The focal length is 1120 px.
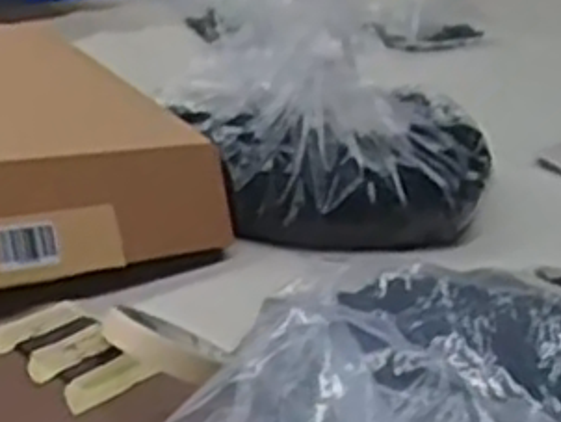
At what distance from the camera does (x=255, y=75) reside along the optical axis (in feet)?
3.331

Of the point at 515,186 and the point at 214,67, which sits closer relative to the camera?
the point at 214,67

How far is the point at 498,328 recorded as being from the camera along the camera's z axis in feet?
2.178

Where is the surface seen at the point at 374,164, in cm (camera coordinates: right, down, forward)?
(8.1, -4.0, 97.1)

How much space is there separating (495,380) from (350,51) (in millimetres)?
549

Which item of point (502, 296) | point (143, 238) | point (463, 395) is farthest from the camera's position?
point (143, 238)

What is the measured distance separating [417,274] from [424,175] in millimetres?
265

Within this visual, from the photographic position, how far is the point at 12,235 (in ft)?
2.465

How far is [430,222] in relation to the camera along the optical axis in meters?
0.996

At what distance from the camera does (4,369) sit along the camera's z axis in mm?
669

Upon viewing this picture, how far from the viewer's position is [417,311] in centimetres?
70.1

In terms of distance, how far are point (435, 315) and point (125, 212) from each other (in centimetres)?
27.1

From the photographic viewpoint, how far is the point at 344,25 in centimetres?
110.3

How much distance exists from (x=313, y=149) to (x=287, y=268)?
5.78 inches

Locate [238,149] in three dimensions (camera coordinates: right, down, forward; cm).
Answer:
(-3.7, -5.4, 97.2)

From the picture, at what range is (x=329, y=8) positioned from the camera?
1060mm

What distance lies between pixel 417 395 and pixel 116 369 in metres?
0.188

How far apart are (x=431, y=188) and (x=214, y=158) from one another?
0.208 m

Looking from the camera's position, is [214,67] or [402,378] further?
[214,67]

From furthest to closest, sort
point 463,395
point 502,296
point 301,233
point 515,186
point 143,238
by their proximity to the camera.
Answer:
point 515,186 → point 301,233 → point 143,238 → point 502,296 → point 463,395

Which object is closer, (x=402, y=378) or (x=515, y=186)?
(x=402, y=378)

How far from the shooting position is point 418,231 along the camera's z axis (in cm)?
99.5

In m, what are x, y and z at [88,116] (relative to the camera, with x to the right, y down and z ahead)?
(-0.165, -0.081, 0.951)
